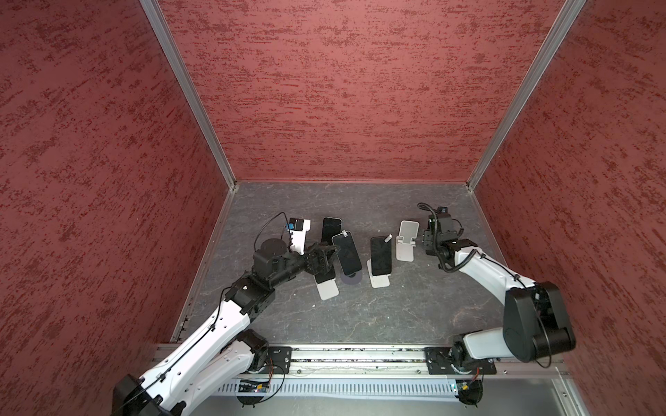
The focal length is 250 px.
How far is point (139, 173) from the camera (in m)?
0.70
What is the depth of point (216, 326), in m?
0.48
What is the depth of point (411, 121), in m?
1.00
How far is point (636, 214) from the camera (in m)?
0.57
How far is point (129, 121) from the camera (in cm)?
66.9
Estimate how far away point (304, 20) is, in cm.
73.9
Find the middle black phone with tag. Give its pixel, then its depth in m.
(380, 248), 0.887 m
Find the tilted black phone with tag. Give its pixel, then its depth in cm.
(346, 247), 85.2 cm
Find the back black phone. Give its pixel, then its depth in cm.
(330, 226), 94.5 cm
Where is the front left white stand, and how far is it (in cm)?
(327, 289), 89.1 cm
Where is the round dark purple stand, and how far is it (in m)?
(353, 278), 0.926 m
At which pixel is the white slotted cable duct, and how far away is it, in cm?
(279, 389), 70.3 cm
